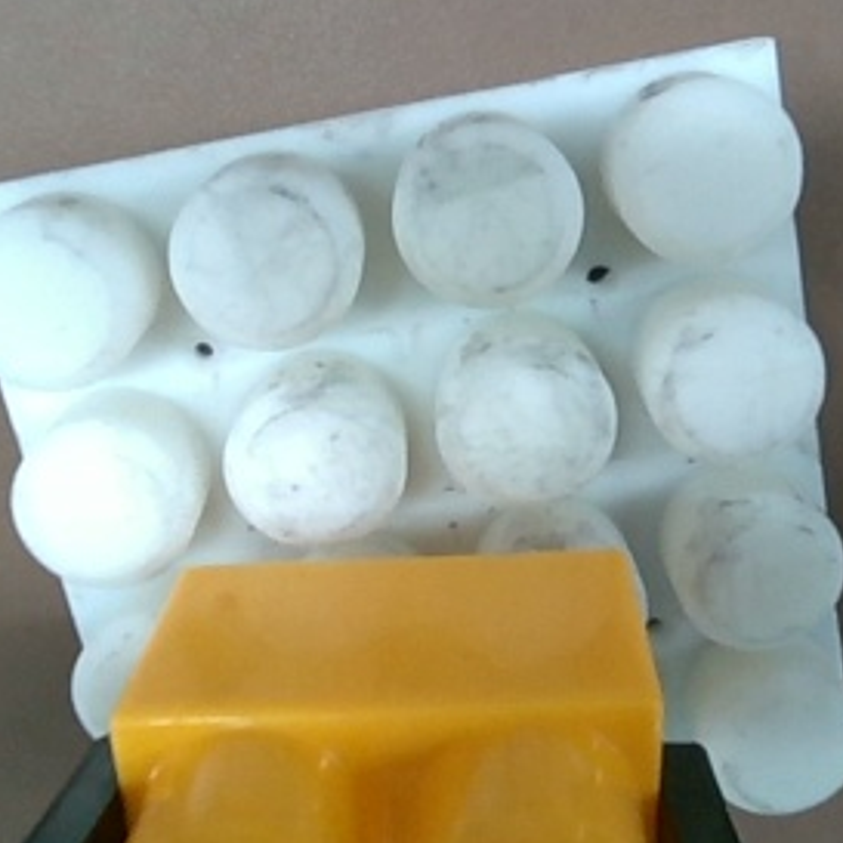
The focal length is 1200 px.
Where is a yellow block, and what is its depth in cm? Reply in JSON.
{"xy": [384, 776], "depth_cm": 13.3}
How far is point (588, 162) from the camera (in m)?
0.188
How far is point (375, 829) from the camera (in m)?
0.133
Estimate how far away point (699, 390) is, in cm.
18.1
